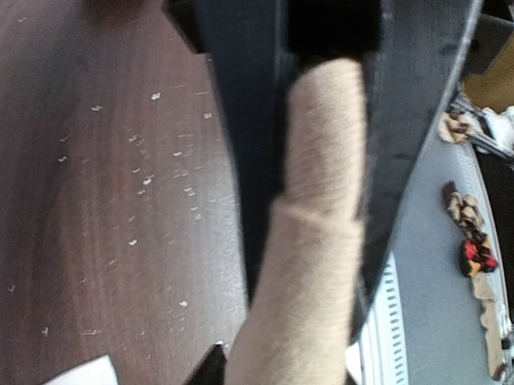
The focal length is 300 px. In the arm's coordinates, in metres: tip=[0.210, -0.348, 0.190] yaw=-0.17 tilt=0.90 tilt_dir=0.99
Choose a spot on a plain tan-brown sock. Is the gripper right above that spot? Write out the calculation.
Plain tan-brown sock: at (285, 363)
Going straight down, the gripper lands at: (180, 330)
Error right in the picture ≈ -0.022 m, ignoring height (the point only appears right of the landing spot because of the viewpoint)
Error up in the picture ≈ 0.007 m, ignoring height (the point only appears below the landing spot because of the viewpoint)
Picture right, in the arm's axes = (cos(yaw), sin(yaw)) = (cos(-0.17), sin(-0.17)) = (0.986, -0.169)
Picture up, in the arm's axes = (-sin(yaw), cos(yaw)) = (0.169, 0.986)
Move = error right × picture right + error up × picture up = -0.022 × (0.986, -0.169) + 0.007 × (0.169, 0.986) = (-0.021, 0.011) m
Goal = tip + move = (0.210, -0.348) + (-0.021, 0.011) = (0.189, -0.337) m
Length of the move = √((-0.021)² + 0.011²) = 0.024 m
Lined up (within 0.02 m)? 0.024 ≥ 0.02, so no
